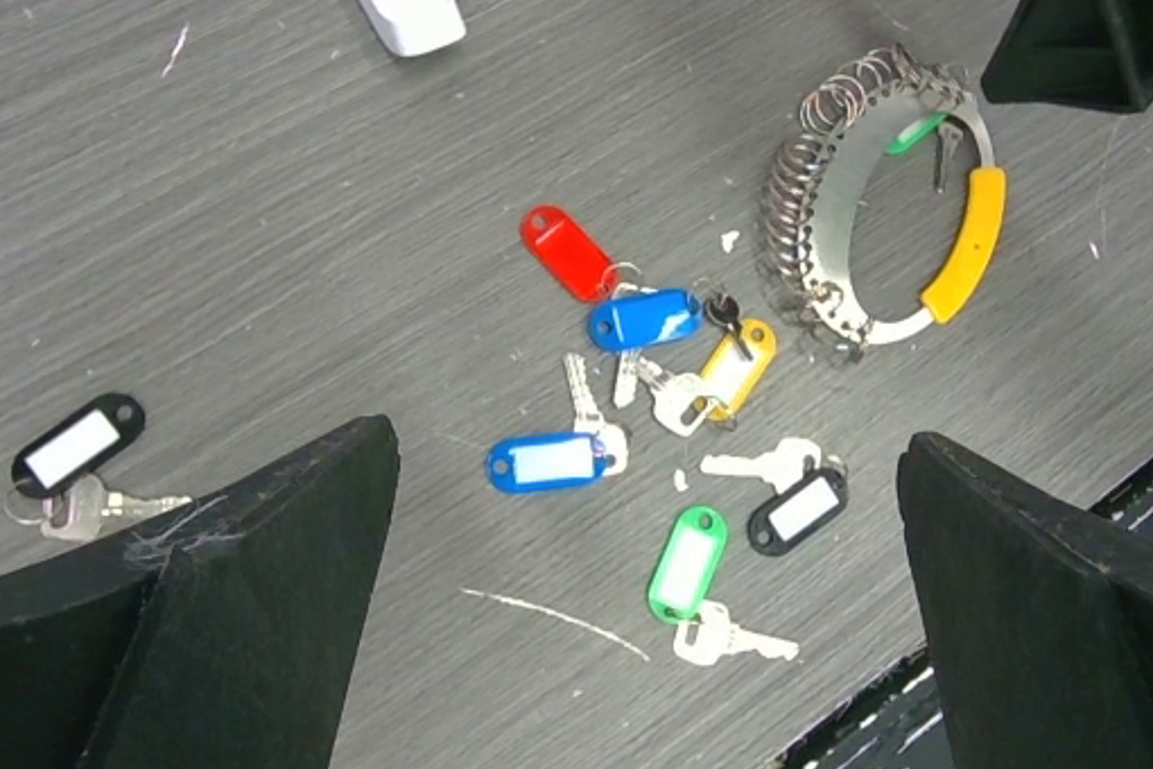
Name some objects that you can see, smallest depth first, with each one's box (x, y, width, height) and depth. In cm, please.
- silver key: [41, 473, 151, 70]; 32.0 cm
- black key tag: [11, 394, 134, 104]; 32.4 cm
- blue key tag: [486, 432, 120, 61]; 35.2 cm
- green key tag: [649, 507, 79, 117]; 35.6 cm
- silver key: [674, 602, 124, 65]; 35.8 cm
- silver key: [563, 353, 65, 122]; 36.2 cm
- silver key: [613, 351, 27, 58]; 36.6 cm
- silver key: [635, 357, 84, 82]; 36.9 cm
- black key tag: [748, 466, 100, 90]; 36.9 cm
- red key tag: [522, 206, 95, 97]; 36.9 cm
- blue key tag: [588, 290, 115, 63]; 37.0 cm
- yellow key tag: [701, 319, 77, 102]; 37.5 cm
- silver key: [699, 437, 124, 56]; 37.6 cm
- metal ring with springs: [762, 45, 242, 315]; 40.0 cm

